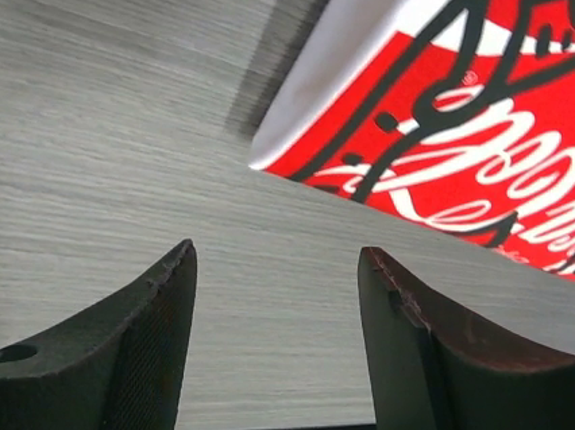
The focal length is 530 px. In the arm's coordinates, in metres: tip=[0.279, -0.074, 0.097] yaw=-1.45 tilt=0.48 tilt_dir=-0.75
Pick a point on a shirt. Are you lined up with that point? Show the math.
Shirt: pixel (454, 142)
Where the gripper would land: (206, 125)
Gap right in the picture ≈ 0.096 m
Gap up in the picture ≈ -0.009 m
Picture right, in the arm's axes = (cos(yaw), sin(yaw)) = (cos(-1.45), sin(-1.45)) = (0.121, -0.993)
Picture up, in the arm's axes = (-sin(yaw), cos(yaw)) = (0.993, 0.121)
Move = gap right × picture right + gap up × picture up = 0.096 × (0.121, -0.993) + (-0.009) × (0.993, 0.121) = (0.003, -0.096) m
New position = tip + move = (0.279, -0.074) + (0.003, -0.096) = (0.282, -0.170) m
Length of the move = √(0.003² + (-0.096)²) = 0.096 m
Lined up (within 0.02 m)? 0.096 ≥ 0.02, so no
